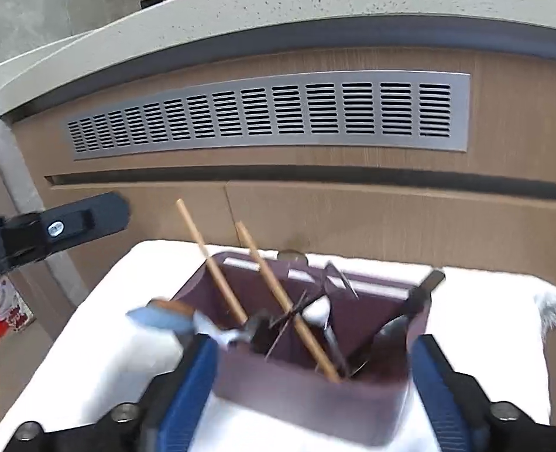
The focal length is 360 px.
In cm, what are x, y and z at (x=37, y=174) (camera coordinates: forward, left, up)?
(61.3, 49.3, 11.1)

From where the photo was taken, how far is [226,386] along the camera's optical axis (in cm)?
26.4

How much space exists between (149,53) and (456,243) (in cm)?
40.9

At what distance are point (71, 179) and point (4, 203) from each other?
16.6cm

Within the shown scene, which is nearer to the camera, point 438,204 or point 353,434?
point 353,434

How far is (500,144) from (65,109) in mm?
591

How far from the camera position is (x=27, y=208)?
62.4cm

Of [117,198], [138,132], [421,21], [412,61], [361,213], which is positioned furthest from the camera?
[138,132]

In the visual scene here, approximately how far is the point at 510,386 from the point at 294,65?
0.360 meters

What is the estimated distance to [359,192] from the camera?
38.3 centimetres

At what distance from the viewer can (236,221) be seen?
476 mm

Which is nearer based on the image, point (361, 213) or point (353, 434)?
point (353, 434)

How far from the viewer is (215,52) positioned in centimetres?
35.1

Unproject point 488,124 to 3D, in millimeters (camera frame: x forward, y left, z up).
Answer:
(285, -193, 98)

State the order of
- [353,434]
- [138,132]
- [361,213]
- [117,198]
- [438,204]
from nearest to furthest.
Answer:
1. [117,198]
2. [353,434]
3. [438,204]
4. [361,213]
5. [138,132]

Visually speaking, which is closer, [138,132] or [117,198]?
[117,198]

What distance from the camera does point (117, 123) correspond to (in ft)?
1.495

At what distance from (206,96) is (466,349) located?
0.377 metres

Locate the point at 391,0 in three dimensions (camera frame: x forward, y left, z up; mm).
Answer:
(241, -86, 185)

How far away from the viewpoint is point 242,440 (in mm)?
261

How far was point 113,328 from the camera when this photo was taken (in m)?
0.393

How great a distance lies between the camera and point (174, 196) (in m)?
0.496

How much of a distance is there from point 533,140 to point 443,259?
173 millimetres
